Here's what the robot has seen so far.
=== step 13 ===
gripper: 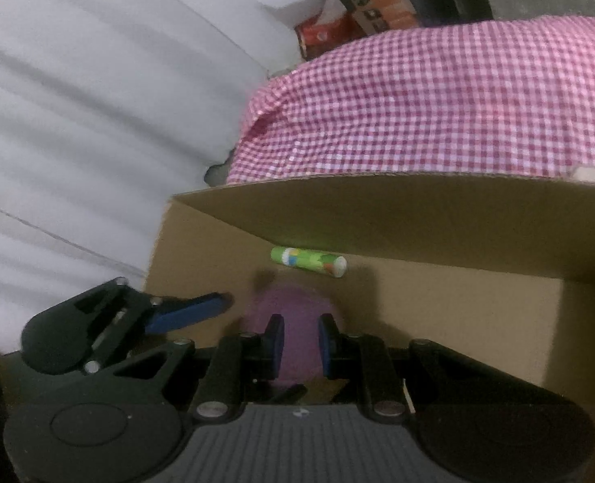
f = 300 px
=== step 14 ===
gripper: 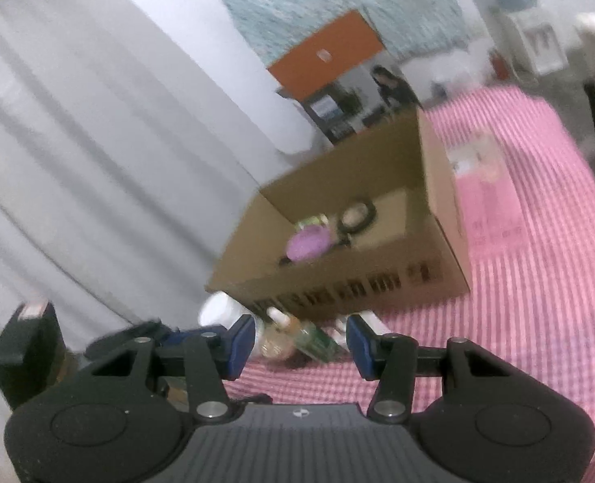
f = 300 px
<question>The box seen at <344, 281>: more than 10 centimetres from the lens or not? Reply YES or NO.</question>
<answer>YES</answer>
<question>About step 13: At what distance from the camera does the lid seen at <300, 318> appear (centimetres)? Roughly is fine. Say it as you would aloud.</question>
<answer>fourteen centimetres</answer>
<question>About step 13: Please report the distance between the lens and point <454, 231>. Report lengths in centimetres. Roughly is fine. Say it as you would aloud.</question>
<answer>twelve centimetres</answer>
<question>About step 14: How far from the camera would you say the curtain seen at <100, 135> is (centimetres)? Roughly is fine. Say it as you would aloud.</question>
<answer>one hundred ten centimetres</answer>
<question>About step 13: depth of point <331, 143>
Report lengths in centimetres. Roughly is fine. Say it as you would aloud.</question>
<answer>twenty-five centimetres</answer>
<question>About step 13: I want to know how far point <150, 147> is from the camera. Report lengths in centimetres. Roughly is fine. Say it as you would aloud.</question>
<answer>ninety-eight centimetres</answer>
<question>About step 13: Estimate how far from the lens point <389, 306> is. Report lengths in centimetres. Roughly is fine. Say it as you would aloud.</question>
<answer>eighteen centimetres</answer>
